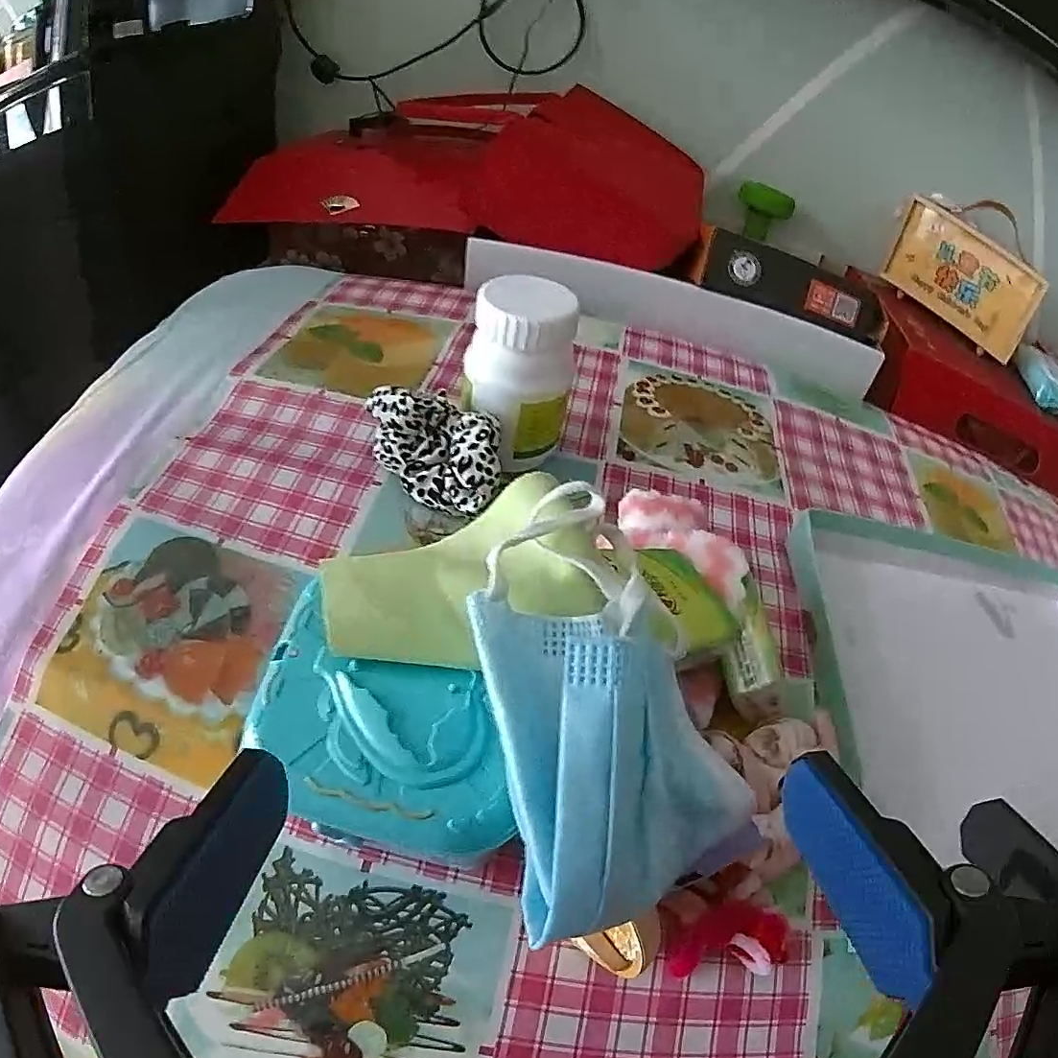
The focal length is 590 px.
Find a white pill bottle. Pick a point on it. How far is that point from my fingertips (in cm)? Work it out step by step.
Where the fingertips would meet: pixel (529, 740), depth ≈ 13.1 cm
White pill bottle: pixel (520, 359), depth ≈ 26.6 cm
Ahead = object depth − fingertip depth = 26.6 − 13.1 = 13.5 cm
Right of the fingertips ≈ -0.5 cm
Down from the fingertips ≈ -14.3 cm
Total distance = √(ahead² + right² + down²) = √(13.5² + (-0.5)² + (-14.3)²) = 19.7 cm
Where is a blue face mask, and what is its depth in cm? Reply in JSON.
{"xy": [621, 796], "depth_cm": 13.1}
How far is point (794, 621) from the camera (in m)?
0.288
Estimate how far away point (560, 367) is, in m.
0.278
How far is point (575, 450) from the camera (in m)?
0.348
